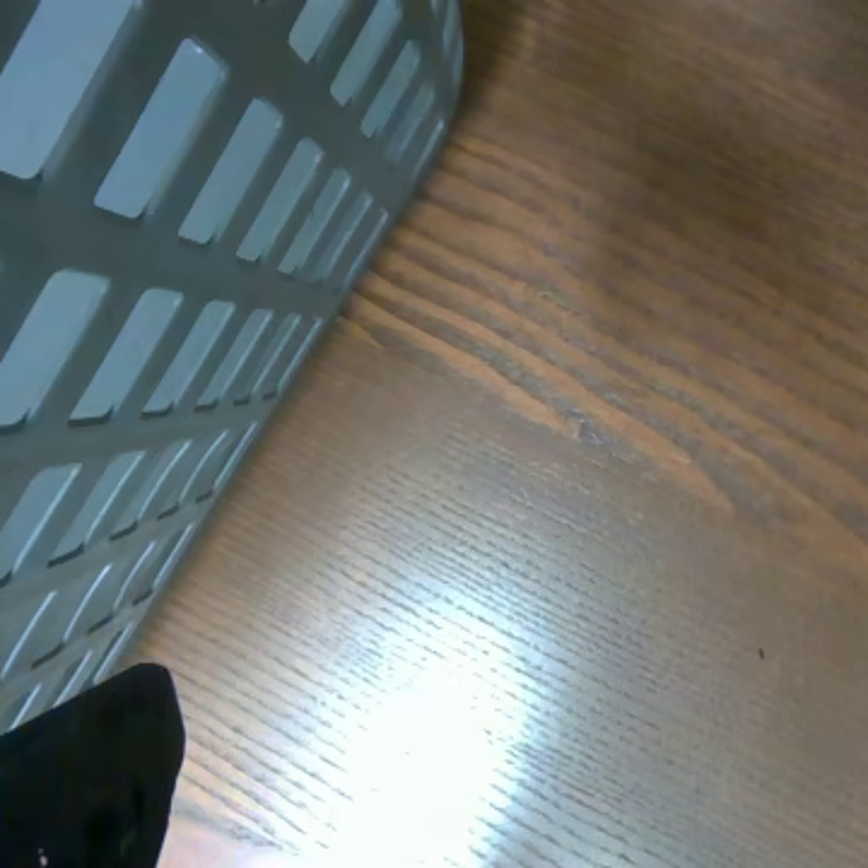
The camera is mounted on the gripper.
> left or right for the grey basket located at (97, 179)
left
> After a 2cm push forward along its pointing axis, is the end effector still shy of the grey basket? (yes/no)
yes
> Find how much the grey basket is above or below the end effector axis, per the wrist camera. In cm, please. Use signs: + is down.
-5.7
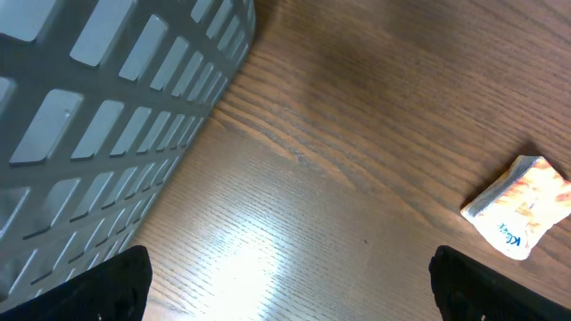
> left or right for the grey slatted basket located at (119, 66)
left
> After a 9cm push forward along its pointing axis, is the end effector still shy of the crinkled snack bag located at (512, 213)? (yes/no)
yes
> Find how much the grey slatted basket is above or below the end effector axis, per the wrist camera. In cm, please. Use signs: + is down.
-5.6
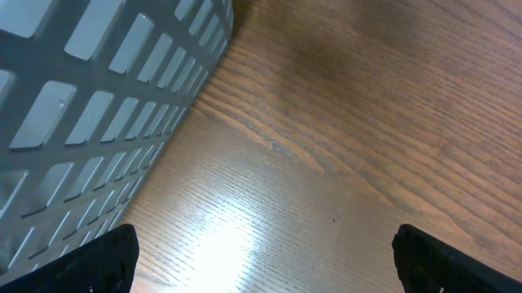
> left or right for the grey basket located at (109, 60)
left
> After a 2cm push forward along its pointing axis, is the end effector still shy of the grey basket? (yes/no)
yes
> Find how much the grey basket is above or below the end effector axis, per the wrist camera. In cm, please. Use signs: + is down.
-5.7
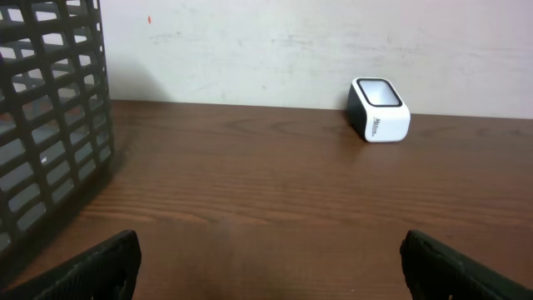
> left or right for the grey basket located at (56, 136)
left
> After a 30cm push forward along its pointing axis, is the end effector still shy of the grey basket? (yes/no)
no
